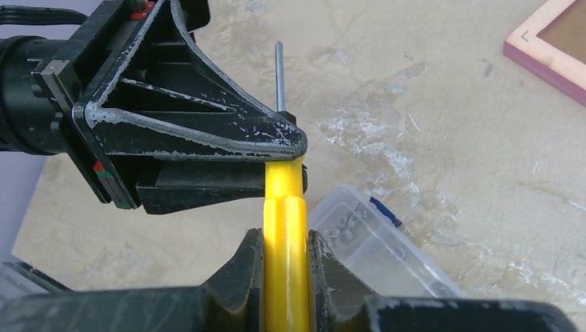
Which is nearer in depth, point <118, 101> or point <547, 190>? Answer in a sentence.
Point <118, 101> and point <547, 190> differ in depth, and the closer of them is point <118, 101>.

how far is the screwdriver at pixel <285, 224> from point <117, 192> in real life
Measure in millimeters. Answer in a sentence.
From point <117, 192> to the screwdriver at pixel <285, 224> it is 83 mm.

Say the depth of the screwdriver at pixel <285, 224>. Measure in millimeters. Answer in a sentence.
The distance between the lens and the screwdriver at pixel <285, 224> is 129 mm.

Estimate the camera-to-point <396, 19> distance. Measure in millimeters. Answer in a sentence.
The depth of point <396, 19> is 352 mm.

